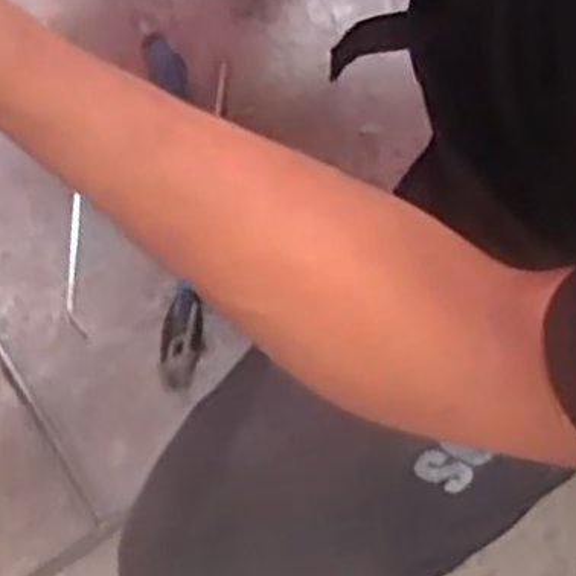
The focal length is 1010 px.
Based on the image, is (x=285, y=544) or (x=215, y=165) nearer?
(x=215, y=165)

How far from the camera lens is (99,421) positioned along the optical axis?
82.5cm

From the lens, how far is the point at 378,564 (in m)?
0.60

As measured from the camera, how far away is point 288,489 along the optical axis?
60.2cm

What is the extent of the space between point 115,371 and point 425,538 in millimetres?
331

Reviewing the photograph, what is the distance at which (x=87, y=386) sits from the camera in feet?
2.73

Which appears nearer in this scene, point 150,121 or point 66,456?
point 150,121

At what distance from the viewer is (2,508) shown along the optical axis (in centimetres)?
82.7

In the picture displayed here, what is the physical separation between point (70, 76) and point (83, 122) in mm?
16

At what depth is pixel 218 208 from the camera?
1.176ft

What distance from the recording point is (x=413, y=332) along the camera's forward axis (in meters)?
0.37

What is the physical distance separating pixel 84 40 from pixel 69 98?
624mm

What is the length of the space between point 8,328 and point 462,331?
564mm

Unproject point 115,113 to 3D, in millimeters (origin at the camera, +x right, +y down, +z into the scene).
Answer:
(-59, -60, 343)

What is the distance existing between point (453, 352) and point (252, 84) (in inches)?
22.76

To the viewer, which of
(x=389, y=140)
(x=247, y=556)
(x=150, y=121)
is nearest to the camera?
(x=150, y=121)

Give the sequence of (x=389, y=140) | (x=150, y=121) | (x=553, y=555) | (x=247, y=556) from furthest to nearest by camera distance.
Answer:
(x=389, y=140) → (x=553, y=555) → (x=247, y=556) → (x=150, y=121)

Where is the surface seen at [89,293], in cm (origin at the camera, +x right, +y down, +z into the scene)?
(-16.6, 0.4, 83.8)

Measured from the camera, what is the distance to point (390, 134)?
0.91m

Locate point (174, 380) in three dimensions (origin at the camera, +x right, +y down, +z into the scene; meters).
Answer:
(-0.092, 0.075, 0.819)

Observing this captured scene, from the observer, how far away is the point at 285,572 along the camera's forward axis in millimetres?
584

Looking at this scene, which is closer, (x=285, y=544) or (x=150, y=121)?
(x=150, y=121)

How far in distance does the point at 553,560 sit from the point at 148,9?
601mm
